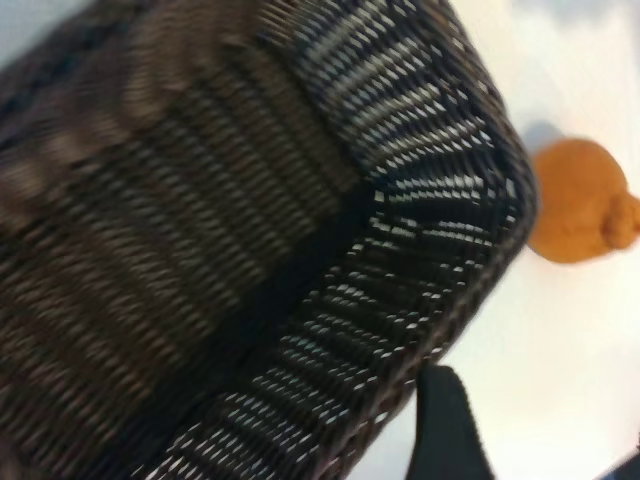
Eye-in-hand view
Prompt: Who is nearer to the camera, the point at x=1, y=367 or the point at x=552, y=28?
Response: the point at x=1, y=367

Prompt: Let me check the distance from the point at x=552, y=28 to the point at x=223, y=118.
Response: 0.235 m

Prompt: In terms of depth, which comes first from the camera: the point at x=552, y=37 or the point at x=58, y=363?
Response: the point at x=58, y=363

